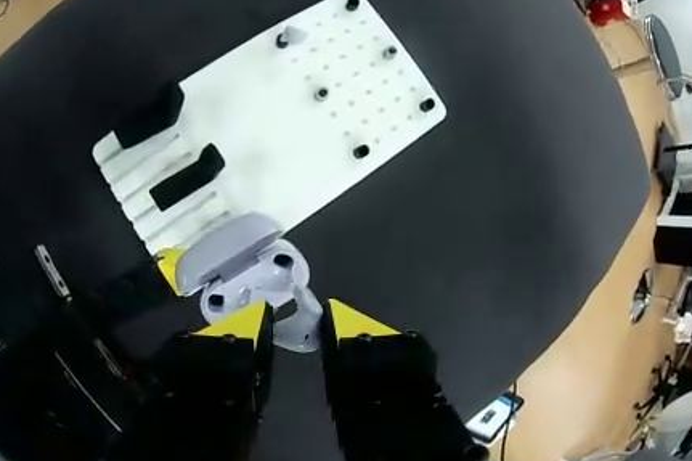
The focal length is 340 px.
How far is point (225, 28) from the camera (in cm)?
28.9
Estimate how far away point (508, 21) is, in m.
0.333
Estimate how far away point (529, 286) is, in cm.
32.1
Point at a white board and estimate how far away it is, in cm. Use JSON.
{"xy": [284, 137], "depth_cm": 28.4}
